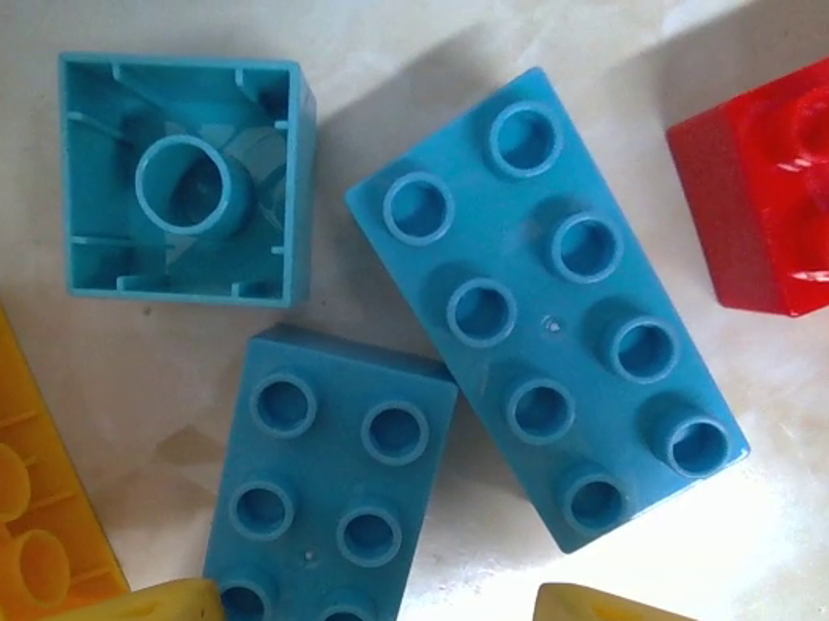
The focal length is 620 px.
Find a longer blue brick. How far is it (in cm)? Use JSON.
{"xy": [547, 308], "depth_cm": 8.6}
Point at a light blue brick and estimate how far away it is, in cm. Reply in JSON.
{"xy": [311, 520], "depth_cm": 9.3}
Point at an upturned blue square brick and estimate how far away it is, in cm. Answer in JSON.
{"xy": [185, 174], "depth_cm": 9.4}
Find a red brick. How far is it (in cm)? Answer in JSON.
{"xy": [799, 182], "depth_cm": 8.3}
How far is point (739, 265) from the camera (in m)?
0.09
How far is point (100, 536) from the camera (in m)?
0.12
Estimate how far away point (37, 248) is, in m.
0.11
